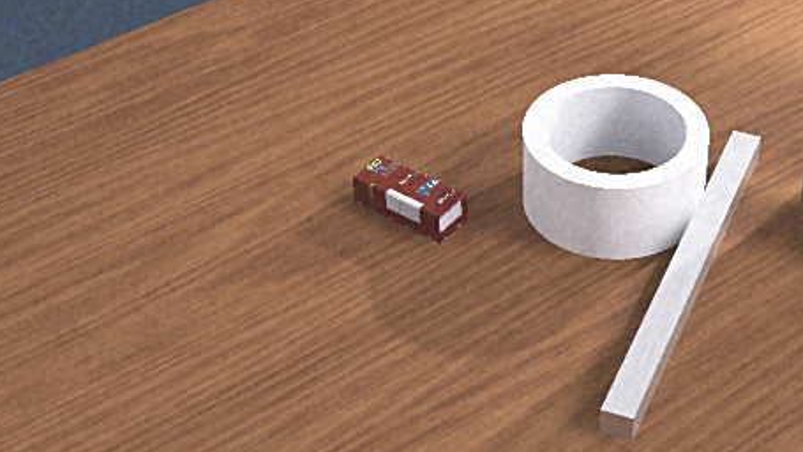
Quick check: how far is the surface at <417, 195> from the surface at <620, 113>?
approximately 0.124 m
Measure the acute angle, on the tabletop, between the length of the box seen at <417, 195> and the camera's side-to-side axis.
approximately 39 degrees
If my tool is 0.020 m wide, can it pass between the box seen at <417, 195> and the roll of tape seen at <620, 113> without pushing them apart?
yes
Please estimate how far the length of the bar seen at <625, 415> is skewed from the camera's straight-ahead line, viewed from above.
approximately 27 degrees
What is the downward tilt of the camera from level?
approximately 41 degrees
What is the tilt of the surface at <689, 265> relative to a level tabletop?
approximately 1 degree
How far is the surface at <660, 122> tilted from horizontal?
approximately 90 degrees
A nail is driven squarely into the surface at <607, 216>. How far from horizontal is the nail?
approximately 0 degrees
